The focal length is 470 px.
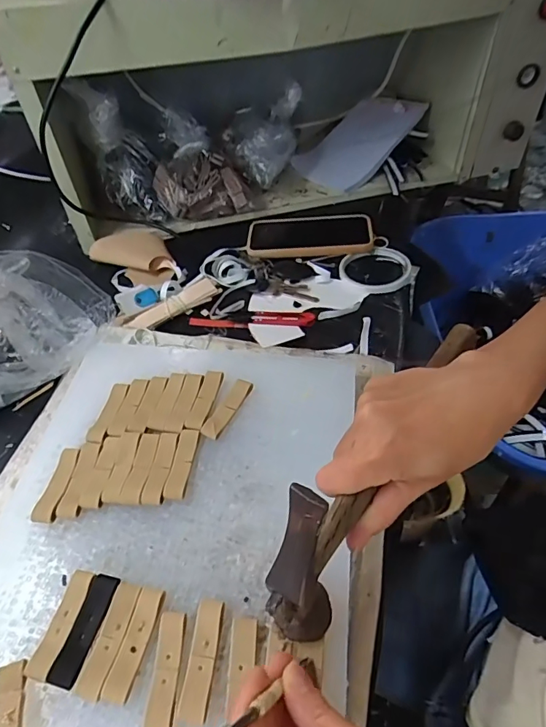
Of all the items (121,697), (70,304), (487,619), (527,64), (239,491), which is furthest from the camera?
(527,64)

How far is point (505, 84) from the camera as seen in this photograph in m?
0.598

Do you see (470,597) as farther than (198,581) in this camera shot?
Yes

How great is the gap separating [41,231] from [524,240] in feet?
2.625

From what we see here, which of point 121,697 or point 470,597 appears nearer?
point 121,697

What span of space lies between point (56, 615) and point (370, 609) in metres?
0.207

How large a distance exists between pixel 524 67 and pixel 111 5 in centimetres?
49.3

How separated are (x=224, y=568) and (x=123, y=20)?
53.8cm

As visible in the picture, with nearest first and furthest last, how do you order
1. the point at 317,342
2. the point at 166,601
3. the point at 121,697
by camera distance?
1. the point at 121,697
2. the point at 166,601
3. the point at 317,342

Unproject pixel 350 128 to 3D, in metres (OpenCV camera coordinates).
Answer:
(0.131, -0.396, 0.791)

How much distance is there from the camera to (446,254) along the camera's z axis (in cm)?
83.3

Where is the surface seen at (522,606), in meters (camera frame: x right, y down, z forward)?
(0.184, 0.179, 0.346)

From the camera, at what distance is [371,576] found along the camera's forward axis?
1.099ft

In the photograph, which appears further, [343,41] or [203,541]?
[343,41]

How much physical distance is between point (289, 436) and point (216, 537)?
0.319 ft

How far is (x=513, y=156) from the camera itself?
0.707 meters

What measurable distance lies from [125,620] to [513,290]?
2.543ft

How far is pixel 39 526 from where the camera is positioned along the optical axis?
13.43 inches

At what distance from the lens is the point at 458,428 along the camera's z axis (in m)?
0.261

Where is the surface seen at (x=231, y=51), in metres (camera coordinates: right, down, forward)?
(-0.046, -0.347, 0.522)

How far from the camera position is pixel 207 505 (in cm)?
34.8

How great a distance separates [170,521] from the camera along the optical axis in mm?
341

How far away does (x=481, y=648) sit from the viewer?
1.285ft
